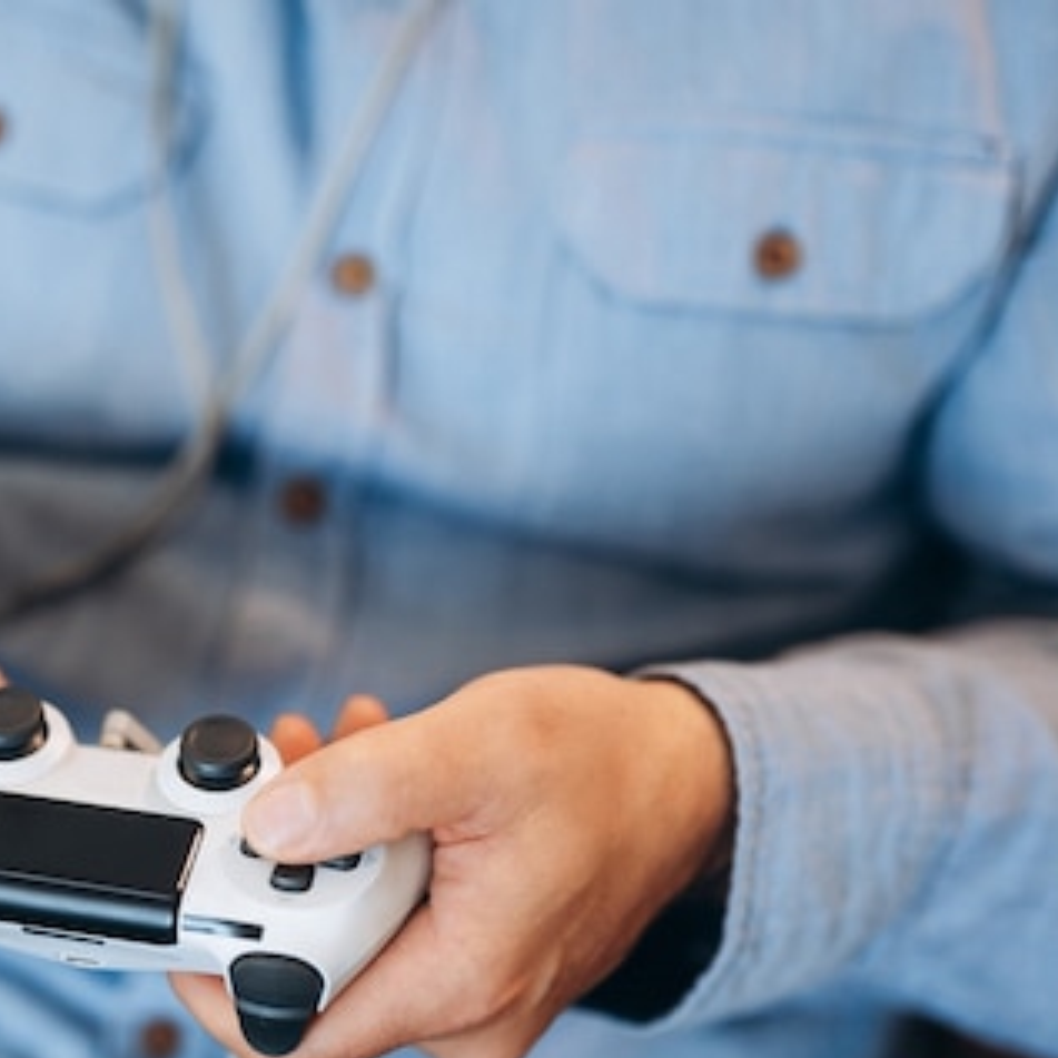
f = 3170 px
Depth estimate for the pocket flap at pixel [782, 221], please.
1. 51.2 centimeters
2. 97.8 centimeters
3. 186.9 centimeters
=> 2
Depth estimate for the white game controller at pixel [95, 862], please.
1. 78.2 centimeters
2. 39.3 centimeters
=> 1
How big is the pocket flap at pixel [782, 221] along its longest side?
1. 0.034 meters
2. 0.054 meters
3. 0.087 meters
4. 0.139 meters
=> 4
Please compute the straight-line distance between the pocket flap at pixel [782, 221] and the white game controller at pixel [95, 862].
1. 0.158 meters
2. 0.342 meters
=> 2
